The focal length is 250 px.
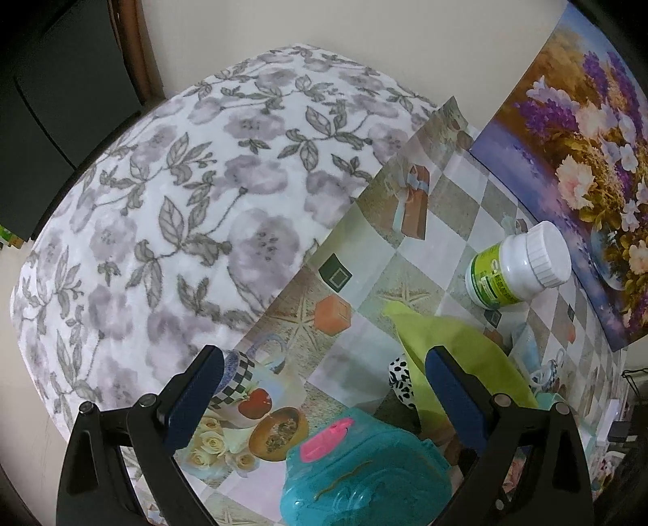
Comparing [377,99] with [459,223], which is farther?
[377,99]

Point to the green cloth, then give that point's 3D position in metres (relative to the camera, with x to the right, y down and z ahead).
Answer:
(458, 344), at (0.099, 0.049, 0.157)

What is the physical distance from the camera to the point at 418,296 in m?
0.20

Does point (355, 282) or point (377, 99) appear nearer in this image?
point (355, 282)

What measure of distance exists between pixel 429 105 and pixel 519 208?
0.688 ft

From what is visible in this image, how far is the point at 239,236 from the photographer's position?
19.8cm

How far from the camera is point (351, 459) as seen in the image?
91 mm

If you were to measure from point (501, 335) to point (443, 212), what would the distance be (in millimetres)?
147

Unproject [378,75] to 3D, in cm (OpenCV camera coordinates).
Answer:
(9.2, -33.8, 30.4)

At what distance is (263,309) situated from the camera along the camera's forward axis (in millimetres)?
185

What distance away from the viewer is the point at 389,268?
0.676ft

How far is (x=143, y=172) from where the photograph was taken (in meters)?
0.20

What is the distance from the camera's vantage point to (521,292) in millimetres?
152

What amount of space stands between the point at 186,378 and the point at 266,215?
0.16m

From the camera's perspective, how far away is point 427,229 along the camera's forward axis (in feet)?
0.74

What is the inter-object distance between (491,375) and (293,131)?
0.31m

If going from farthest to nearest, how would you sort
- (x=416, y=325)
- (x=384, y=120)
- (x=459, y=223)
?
(x=384, y=120), (x=459, y=223), (x=416, y=325)

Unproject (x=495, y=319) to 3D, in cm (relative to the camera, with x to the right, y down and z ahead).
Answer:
(18.1, 4.4, 21.1)

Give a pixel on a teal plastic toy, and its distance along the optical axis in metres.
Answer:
(365, 478), 0.084 metres
